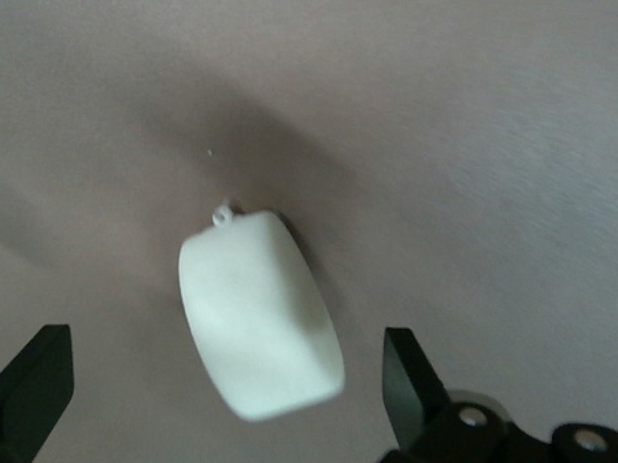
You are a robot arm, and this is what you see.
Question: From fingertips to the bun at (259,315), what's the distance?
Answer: 20mm

